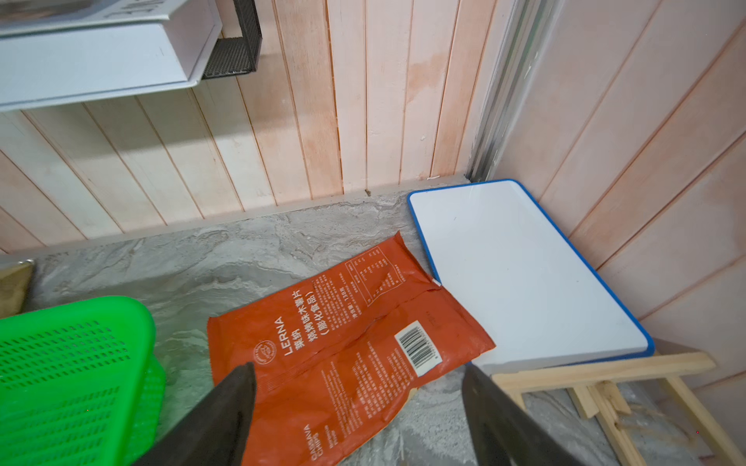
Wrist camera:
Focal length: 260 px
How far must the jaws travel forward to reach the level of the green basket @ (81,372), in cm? About 12.4 centimetres.
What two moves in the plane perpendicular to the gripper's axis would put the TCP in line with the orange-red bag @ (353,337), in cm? Left by 0.8 centimetres, down by 16.4 centimetres.
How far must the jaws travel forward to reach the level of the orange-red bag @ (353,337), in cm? About 16.7 centimetres.
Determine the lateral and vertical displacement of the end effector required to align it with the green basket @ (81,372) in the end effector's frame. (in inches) Left by 12.0 inches, down by 6.7 inches.
